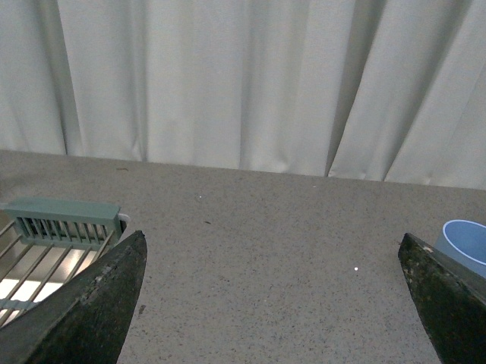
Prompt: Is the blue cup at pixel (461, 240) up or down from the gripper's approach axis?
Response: Down

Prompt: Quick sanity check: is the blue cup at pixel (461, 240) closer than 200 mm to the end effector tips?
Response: No

